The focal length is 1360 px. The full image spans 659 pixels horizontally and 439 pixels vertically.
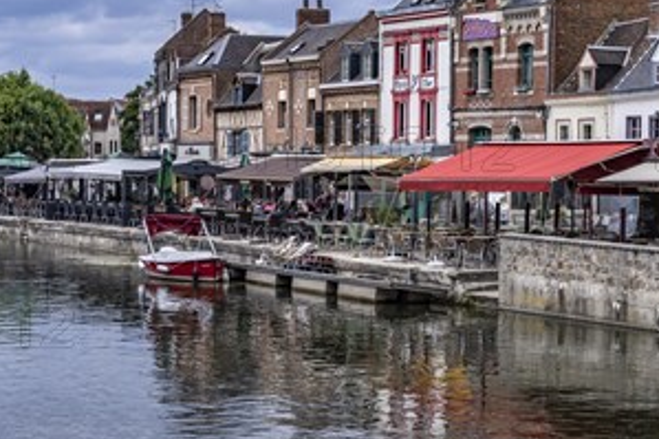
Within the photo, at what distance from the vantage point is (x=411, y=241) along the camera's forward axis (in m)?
44.3

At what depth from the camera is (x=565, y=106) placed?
51.4 metres

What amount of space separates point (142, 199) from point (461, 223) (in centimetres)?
2311

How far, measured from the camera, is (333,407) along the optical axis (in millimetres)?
24636

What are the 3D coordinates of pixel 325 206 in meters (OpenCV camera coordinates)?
(-0.18, -0.56, 57.79)

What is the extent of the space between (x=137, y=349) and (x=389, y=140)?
3111 cm

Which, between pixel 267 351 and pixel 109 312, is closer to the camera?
pixel 267 351

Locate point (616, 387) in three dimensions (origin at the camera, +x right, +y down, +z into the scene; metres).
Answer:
(5.53, 3.24, 26.03)

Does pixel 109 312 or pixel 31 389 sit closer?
pixel 31 389

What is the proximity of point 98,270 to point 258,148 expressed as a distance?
21.4m

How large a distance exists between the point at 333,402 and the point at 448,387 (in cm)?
267

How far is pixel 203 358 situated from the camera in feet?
100

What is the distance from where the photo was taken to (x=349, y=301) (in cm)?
4084

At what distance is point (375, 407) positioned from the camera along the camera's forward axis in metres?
24.7

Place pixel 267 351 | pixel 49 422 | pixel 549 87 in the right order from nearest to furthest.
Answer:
pixel 49 422, pixel 267 351, pixel 549 87

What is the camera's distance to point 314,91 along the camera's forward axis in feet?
225

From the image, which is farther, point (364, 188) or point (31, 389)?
point (364, 188)

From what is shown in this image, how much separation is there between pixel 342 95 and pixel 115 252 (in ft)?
43.5

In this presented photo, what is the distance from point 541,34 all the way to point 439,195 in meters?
7.78

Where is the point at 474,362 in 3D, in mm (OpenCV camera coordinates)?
(3163, 3118, 29530)

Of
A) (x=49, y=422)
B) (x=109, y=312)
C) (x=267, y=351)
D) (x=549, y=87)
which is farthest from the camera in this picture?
(x=549, y=87)

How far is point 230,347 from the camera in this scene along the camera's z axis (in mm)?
32409

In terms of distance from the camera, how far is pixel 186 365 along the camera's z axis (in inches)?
1166
